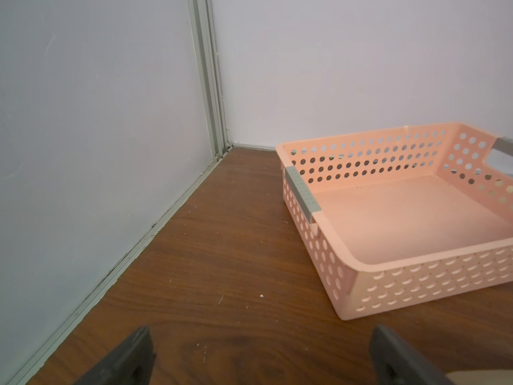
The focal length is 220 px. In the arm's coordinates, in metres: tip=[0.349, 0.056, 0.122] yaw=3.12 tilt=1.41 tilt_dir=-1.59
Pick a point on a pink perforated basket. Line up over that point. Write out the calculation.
Pink perforated basket: at (421, 272)
Going straight down, the gripper lands: below the picture
Gap right in the picture ≈ 0.127 m
Gap up in the picture ≈ 0.065 m
Picture right, in the arm's axes = (cos(yaw), sin(yaw)) = (cos(3.12), sin(3.12)) = (-1.000, 0.022)
Picture up, in the arm's axes = (-sin(yaw), cos(yaw)) = (-0.022, -1.000)
Move = gap right * picture right + gap up * picture up = 0.127 * (-1.000, 0.022) + 0.065 * (-0.022, -1.000) = (-0.128, -0.062) m
Goal = tip + move = (0.349, 0.056) + (-0.128, -0.062) = (0.221, -0.006) m
Length of the move = sqrt((-0.128)^2 + (-0.062)^2) = 0.142 m
Lined up already (within 0.02 m)? 0.142 >= 0.02, so no
